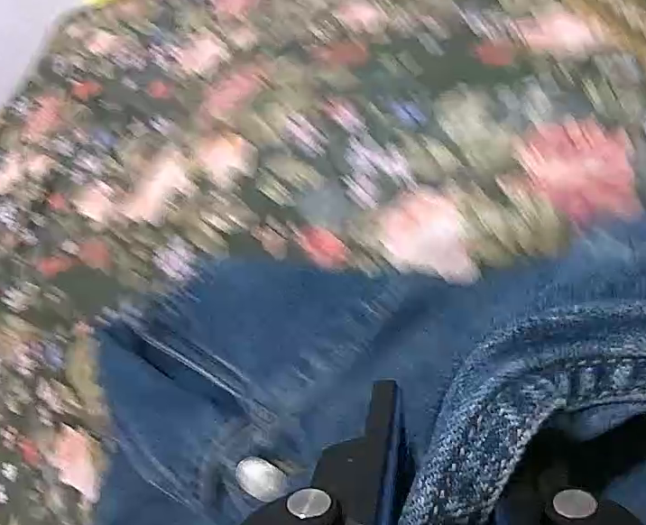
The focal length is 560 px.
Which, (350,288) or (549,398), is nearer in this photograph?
(549,398)

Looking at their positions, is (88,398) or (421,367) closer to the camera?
(421,367)

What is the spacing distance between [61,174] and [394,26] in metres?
0.359

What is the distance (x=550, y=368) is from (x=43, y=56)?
71.7 centimetres

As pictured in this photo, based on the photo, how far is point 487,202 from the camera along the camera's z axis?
0.226 metres

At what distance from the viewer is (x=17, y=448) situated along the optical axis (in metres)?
0.340

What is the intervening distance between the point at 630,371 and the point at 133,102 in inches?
21.50

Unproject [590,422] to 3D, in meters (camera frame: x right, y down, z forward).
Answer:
(0.048, 0.030, 0.090)

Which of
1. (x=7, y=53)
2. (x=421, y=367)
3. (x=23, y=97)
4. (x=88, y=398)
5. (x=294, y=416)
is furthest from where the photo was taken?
(x=7, y=53)

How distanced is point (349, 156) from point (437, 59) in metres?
0.083

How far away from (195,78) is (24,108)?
251 millimetres

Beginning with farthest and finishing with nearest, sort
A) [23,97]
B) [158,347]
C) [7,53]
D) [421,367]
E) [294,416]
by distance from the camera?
[7,53]
[23,97]
[158,347]
[294,416]
[421,367]

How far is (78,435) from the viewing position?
0.320m

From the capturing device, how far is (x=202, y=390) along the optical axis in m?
0.240

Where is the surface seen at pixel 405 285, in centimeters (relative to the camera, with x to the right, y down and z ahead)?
(3.1, 0.9, 21.1)

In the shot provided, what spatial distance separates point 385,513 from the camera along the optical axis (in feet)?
0.258

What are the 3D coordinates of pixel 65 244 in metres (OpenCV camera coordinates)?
(-0.237, -0.016, 0.469)

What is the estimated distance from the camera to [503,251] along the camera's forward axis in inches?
8.42

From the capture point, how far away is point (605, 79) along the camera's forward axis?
0.761ft

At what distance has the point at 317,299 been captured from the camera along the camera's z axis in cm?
22.4

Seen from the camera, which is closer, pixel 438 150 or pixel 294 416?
pixel 294 416

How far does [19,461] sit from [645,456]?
384mm

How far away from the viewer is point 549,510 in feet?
0.233
